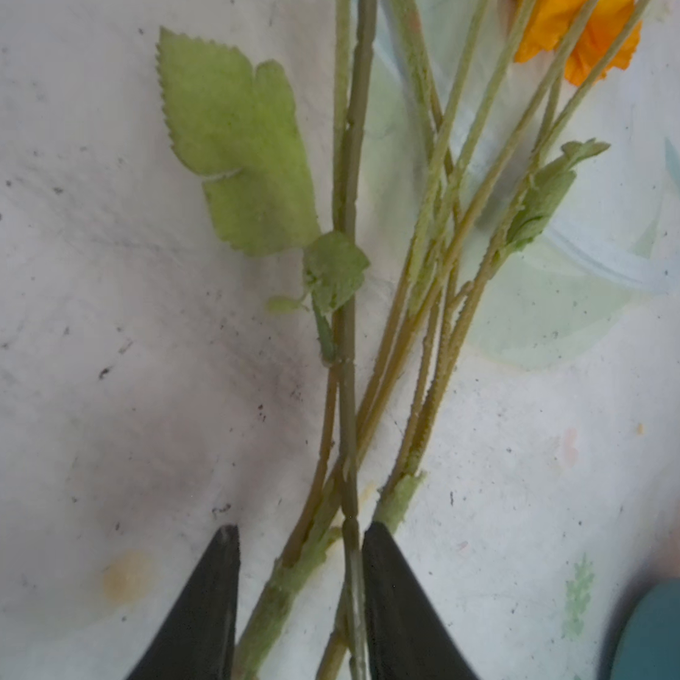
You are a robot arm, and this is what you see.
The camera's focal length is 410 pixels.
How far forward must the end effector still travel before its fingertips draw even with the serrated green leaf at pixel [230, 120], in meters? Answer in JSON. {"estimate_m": 0.056}
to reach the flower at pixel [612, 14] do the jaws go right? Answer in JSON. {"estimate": true}
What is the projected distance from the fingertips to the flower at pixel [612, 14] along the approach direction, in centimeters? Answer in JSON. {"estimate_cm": 12.5}
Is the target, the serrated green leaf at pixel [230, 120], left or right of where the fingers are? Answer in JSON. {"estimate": "left"}
